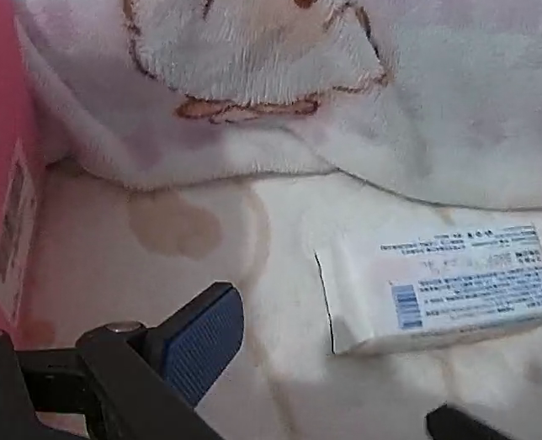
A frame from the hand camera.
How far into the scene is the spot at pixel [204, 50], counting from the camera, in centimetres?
21.6
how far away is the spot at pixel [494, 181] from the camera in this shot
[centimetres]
25.2
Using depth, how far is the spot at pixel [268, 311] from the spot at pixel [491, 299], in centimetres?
8.3
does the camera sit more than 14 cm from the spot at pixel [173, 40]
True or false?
true
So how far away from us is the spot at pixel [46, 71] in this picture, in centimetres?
20.7
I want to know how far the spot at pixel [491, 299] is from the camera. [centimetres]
22.5
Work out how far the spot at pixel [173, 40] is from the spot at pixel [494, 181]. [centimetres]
14.1
